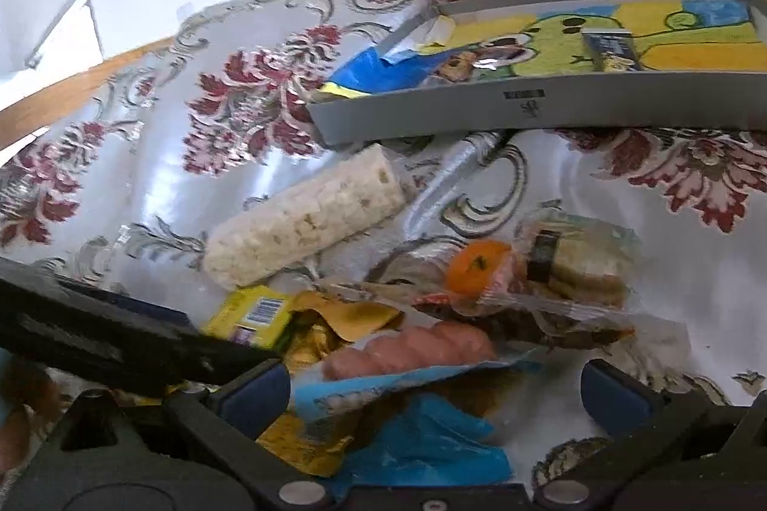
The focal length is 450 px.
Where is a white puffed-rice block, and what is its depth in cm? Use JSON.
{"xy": [304, 217], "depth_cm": 23.6}
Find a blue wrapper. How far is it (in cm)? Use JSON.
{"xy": [430, 446], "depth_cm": 13.6}
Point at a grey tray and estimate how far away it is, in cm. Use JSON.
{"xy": [575, 114], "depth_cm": 23.4}
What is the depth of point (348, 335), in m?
0.193
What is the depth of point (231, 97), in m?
0.360
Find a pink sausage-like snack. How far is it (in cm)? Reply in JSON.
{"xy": [410, 349], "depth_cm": 16.0}
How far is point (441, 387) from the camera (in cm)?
15.6
